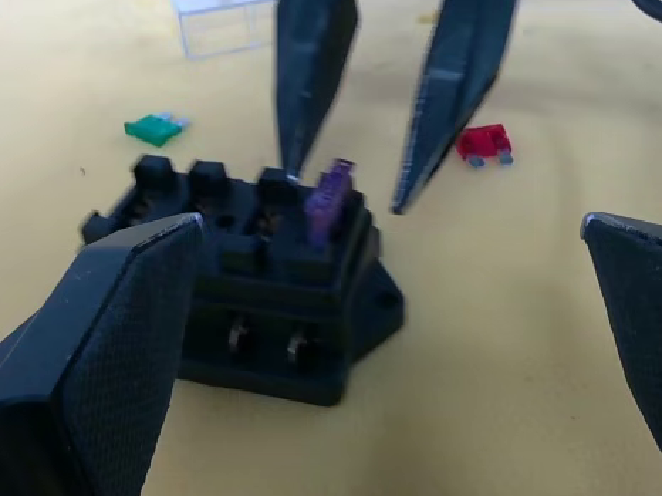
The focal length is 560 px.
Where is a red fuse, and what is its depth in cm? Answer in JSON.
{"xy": [485, 144], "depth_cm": 20.2}
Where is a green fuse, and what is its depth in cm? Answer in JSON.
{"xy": [154, 127], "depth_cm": 22.6}
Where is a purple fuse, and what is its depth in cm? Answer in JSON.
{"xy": [334, 198], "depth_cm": 13.3}
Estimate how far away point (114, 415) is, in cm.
6.6
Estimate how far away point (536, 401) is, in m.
0.127
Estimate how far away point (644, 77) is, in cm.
24.0
